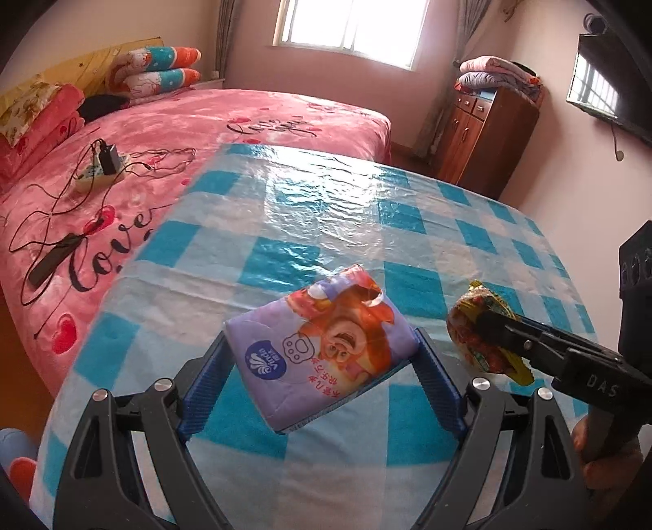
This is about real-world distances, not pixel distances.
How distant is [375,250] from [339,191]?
4.13 inches

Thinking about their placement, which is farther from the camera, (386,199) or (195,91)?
(195,91)

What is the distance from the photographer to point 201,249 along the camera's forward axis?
19.3 centimetres

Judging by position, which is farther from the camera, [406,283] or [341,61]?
[341,61]

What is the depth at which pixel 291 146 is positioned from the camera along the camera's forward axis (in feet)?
1.913

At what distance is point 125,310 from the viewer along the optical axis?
0.460 feet

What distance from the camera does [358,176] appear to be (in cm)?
32.9

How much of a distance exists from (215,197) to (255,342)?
0.205m

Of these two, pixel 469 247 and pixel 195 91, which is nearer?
pixel 469 247

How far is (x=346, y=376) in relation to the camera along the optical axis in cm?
8.8

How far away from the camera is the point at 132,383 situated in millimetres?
108

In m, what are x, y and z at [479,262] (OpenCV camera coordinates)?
(0.179, -0.004, 0.245)

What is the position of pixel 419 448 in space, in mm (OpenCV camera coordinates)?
(58, 109, 112)

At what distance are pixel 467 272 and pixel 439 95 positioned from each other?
2.377m

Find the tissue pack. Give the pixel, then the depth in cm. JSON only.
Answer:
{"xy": [322, 347], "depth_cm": 9.4}

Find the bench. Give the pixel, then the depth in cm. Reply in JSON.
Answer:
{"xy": [326, 212], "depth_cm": 25.6}

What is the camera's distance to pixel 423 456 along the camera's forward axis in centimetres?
10.8

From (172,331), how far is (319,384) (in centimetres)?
11.2

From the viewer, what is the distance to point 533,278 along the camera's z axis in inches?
9.72
